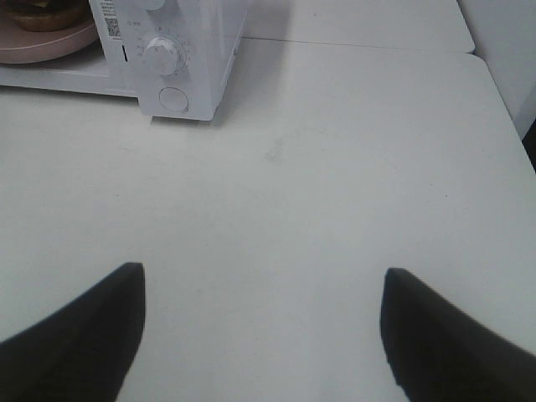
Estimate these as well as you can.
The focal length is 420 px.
Prompt: If a vertical line is drawn on the image halfway between the round button near (173, 100) and the burger, is the burger to its left or right?
Response: left

Prompt: If the burger were nudged slightly rightward in the image, would it get farther sideways from the round button near (173, 100)?
Response: no

Prompt: Going from the bottom of the image toward the top, which do you get to later: the round button near (173, 100) or the burger?
Response: the burger

Prompt: If you slide a card upward over the picture from the bottom, which of the burger or the round button near (173, 100) disappears later?
Response: the burger

